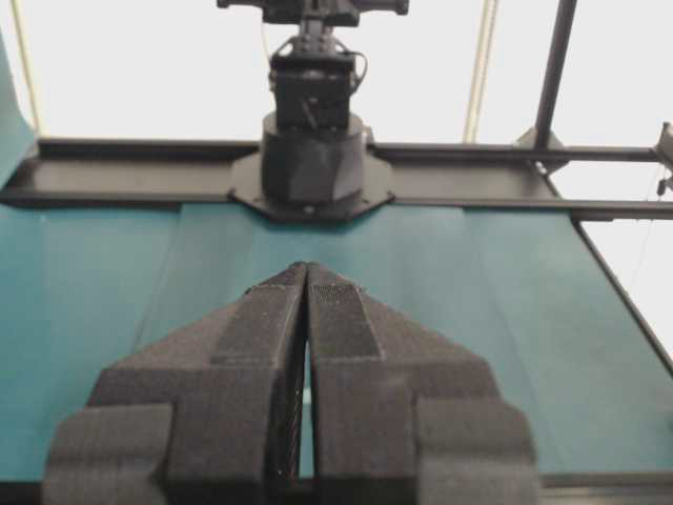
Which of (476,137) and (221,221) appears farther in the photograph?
(476,137)

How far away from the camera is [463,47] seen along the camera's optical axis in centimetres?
141.8

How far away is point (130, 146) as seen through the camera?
3.011 feet

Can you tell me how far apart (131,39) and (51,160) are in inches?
23.06

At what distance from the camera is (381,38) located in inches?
55.82

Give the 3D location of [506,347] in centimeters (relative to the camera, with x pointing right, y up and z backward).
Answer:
(15.8, -8.6, -57.9)

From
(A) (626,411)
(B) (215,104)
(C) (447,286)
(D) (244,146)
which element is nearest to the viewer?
(A) (626,411)

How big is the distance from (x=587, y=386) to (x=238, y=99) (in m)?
1.088

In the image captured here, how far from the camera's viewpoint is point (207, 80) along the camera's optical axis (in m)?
1.433

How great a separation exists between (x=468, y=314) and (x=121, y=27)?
107.5cm

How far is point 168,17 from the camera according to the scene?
136.3 cm

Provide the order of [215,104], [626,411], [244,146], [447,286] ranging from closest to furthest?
[626,411] → [447,286] → [244,146] → [215,104]

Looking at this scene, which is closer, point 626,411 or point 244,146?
point 626,411

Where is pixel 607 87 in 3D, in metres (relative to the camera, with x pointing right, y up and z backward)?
(0.634, 0.358, -1.491)

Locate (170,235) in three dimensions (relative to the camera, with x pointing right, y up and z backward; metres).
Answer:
(-0.168, 0.014, -0.738)

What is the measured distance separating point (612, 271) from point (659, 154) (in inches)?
14.50

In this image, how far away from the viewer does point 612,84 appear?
1.485m

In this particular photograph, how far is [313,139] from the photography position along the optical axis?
27.71 inches

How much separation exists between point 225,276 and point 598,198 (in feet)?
1.556

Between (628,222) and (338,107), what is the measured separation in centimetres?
38.4

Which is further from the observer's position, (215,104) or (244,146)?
(215,104)

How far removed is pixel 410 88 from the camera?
57.83 inches

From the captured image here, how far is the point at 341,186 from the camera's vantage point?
2.473 feet
